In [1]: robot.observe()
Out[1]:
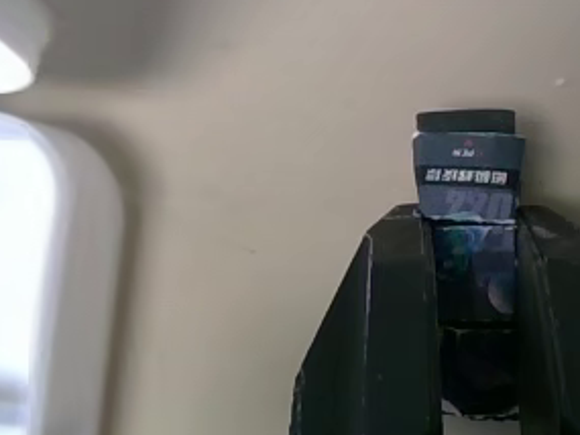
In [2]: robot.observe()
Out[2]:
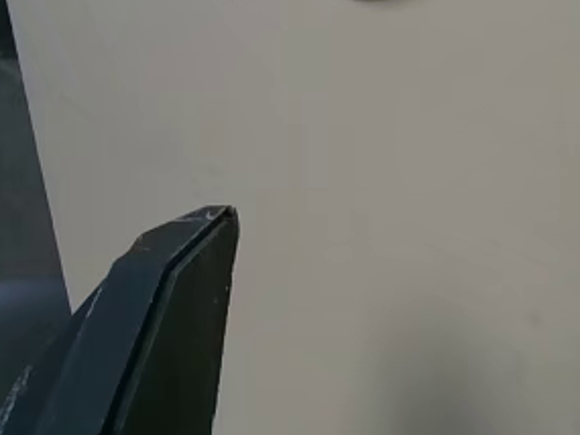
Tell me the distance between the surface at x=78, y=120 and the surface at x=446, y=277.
My estimate is 10.5 centimeters.
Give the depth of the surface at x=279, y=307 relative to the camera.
19.4 centimeters or so.
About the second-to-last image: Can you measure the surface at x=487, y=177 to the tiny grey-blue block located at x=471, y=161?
My estimate is 0.3 centimeters.
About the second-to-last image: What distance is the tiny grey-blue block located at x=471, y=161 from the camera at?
The tiny grey-blue block located at x=471, y=161 sits about 11.3 centimeters away.
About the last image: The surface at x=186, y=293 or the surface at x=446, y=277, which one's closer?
the surface at x=186, y=293
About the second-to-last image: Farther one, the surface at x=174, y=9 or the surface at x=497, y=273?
That's the surface at x=174, y=9.
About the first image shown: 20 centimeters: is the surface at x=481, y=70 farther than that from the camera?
no
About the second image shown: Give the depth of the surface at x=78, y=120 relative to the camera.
I'd say 21.9 centimeters.
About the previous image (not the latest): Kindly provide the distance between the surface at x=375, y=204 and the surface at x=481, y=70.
They're about 2.8 centimeters apart.
